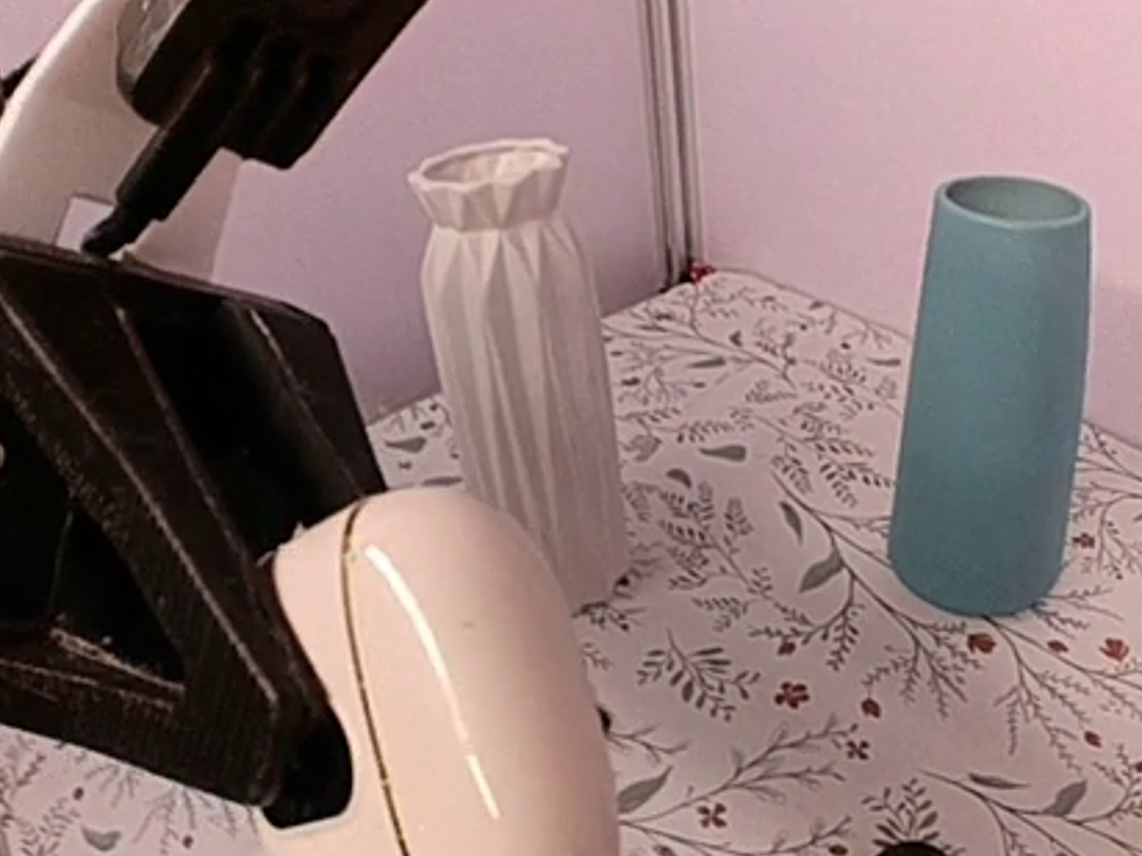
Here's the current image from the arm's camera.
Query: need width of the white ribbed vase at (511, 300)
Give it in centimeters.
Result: Maybe 7.6 cm.
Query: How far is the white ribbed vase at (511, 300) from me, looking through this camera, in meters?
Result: Somewhere near 0.394 m.
